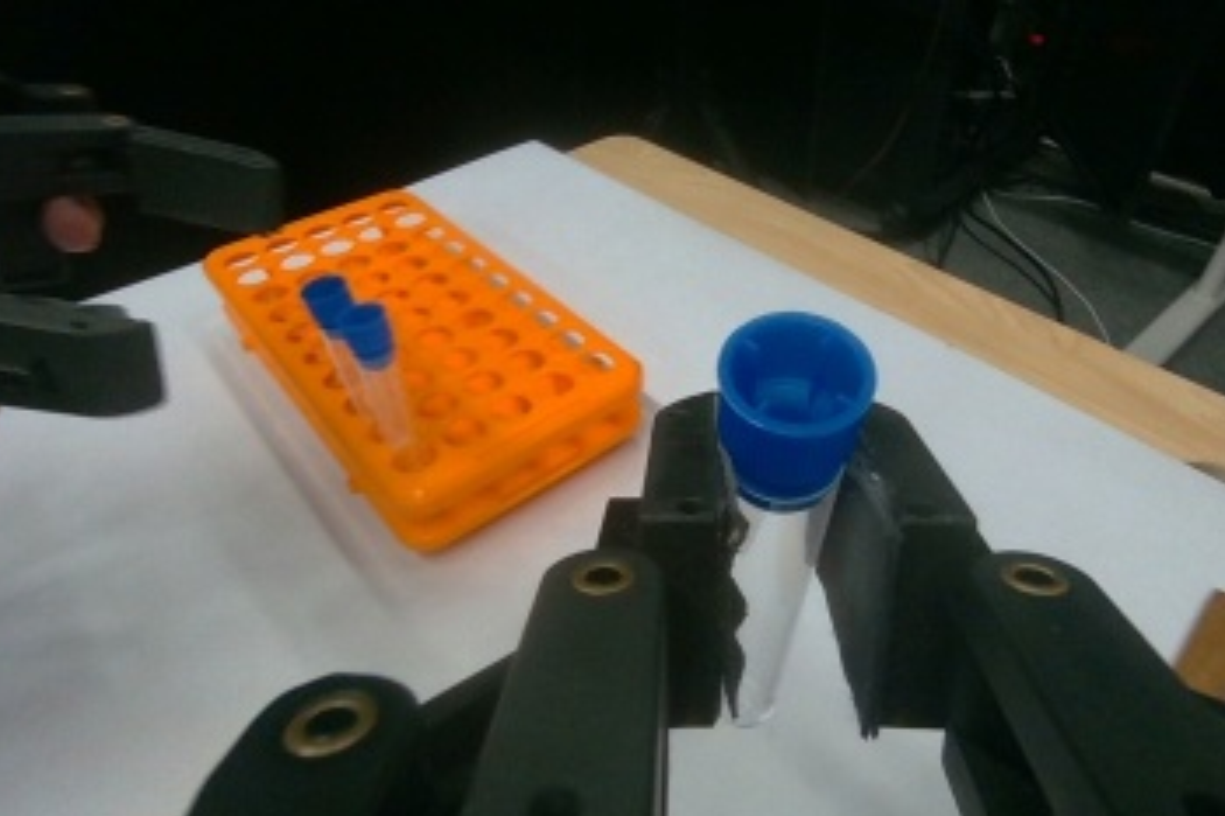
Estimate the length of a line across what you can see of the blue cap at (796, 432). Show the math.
True size ≈ 2.1 cm
Endpoints: (796, 313), (796, 506)
Size in the image = 506 - 313 = 193 px
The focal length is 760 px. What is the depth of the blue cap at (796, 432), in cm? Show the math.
Depth = focal length × true size / size in the image = 760 × 2.1 / 193 = 8.3 cm
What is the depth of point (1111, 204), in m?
1.577
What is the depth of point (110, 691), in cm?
28.0
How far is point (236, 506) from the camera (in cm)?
34.6
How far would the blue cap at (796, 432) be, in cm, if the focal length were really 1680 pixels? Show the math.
Depth = focal length × true size / size in the image = 1680 × 2.1 / 193 = 18.3 cm
